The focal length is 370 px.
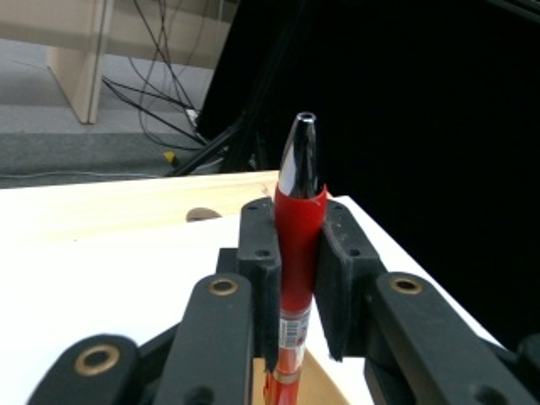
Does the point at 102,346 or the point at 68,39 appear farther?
the point at 68,39

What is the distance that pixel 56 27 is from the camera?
128.0 centimetres

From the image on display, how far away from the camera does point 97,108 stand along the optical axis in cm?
161.0

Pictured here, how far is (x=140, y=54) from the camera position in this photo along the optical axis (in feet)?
5.119

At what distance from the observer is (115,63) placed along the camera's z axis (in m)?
2.033

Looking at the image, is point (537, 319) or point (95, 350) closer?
point (95, 350)

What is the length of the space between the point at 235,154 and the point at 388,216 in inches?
26.83

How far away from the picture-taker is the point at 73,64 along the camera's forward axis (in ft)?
5.189

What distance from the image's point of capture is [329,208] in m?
0.108

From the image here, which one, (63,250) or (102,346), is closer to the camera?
(102,346)

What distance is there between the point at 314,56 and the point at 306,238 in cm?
132.7

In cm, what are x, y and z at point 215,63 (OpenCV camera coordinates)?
(-27.5, -69.7, 182.3)

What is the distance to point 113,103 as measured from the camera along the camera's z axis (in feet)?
6.105

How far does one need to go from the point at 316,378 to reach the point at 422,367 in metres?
0.148

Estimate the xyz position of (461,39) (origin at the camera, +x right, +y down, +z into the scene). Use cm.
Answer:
(51.3, -43.7, 98.6)

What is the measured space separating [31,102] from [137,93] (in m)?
0.548

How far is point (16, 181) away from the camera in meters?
1.236
